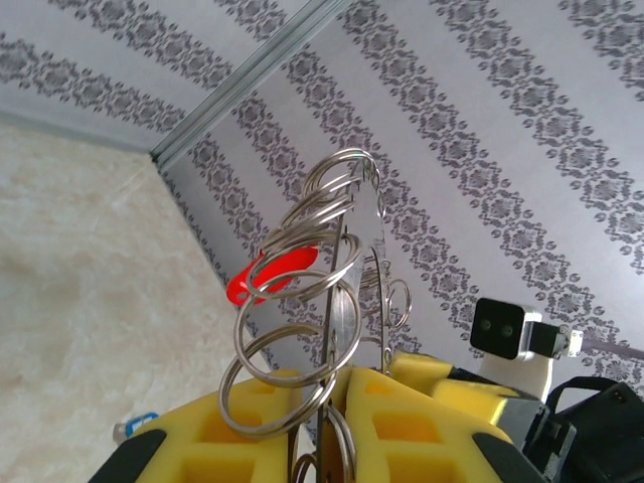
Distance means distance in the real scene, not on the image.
From the point at [611, 166], how far is the point at [611, 423]?
45.3 cm
From the point at [49, 85], how far is the point at [29, 223]?
22.9 cm
From the point at [468, 58], how far is the point at [570, 104]?
17.1 cm
